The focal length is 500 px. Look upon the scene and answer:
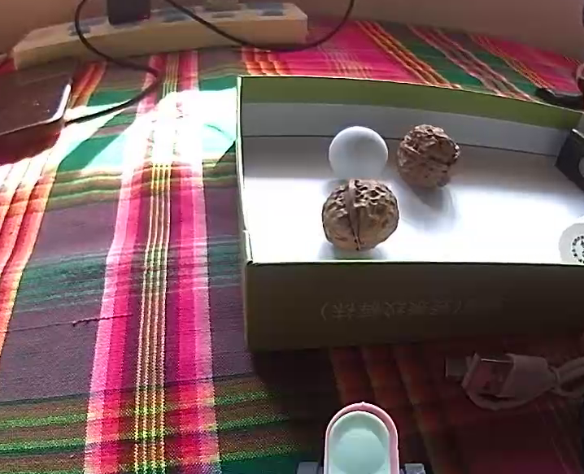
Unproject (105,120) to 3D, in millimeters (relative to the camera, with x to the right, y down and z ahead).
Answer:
(-113, -75, 287)

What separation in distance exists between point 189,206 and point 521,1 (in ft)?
1.772

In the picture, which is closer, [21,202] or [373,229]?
[373,229]

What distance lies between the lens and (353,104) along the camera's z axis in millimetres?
257

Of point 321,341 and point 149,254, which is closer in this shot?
point 321,341

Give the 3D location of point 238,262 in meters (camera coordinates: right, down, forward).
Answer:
(-0.020, 0.009, 0.187)

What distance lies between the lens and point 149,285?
17.6 centimetres

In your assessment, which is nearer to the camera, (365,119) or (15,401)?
(15,401)

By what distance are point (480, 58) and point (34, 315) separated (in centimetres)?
46.8

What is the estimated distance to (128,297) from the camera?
17.1 centimetres

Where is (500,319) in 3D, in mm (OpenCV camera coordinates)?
(69, 26, 153)

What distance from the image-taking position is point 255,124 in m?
0.258

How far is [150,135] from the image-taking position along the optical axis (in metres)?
0.267

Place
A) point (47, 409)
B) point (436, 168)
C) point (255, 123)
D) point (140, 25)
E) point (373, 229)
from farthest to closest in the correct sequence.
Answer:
point (140, 25), point (255, 123), point (436, 168), point (373, 229), point (47, 409)

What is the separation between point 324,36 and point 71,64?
0.761 feet

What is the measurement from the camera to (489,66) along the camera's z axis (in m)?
0.452

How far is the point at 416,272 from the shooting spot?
0.136 meters

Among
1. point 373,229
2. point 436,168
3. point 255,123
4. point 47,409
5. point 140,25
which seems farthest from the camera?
point 140,25

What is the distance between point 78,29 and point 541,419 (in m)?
0.420

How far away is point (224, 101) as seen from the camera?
12.00 inches

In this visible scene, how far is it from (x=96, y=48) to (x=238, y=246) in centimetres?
29.5

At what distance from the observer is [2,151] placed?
0.830ft

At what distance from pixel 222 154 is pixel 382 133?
86mm
